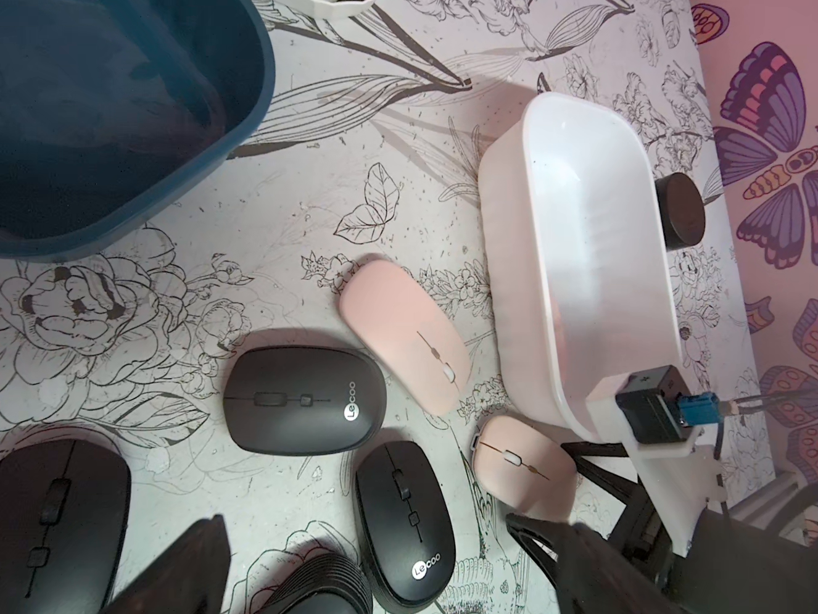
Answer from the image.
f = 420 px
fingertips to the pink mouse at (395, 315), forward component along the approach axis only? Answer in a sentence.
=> Moving straight along its axis, the tool tip reaches the level of the pink mouse at (395, 315) after 7.1 inches.
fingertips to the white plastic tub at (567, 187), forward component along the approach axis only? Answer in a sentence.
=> Moving straight along its axis, the tool tip reaches the level of the white plastic tub at (567, 187) after 13.4 inches.
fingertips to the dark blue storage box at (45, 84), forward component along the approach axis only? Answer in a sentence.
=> Moving straight along its axis, the tool tip reaches the level of the dark blue storage box at (45, 84) after 6.9 inches.
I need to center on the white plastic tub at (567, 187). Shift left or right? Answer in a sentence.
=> Measured against the claw, the white plastic tub at (567, 187) lies right.
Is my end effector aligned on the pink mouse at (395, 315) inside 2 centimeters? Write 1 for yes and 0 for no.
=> 0
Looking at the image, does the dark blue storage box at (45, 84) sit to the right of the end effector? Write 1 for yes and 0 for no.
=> 0
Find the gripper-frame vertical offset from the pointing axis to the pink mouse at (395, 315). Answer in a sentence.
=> For the arm to point straight at the pink mouse at (395, 315), its up/down shift in the tool frame is 1.5 inches down.
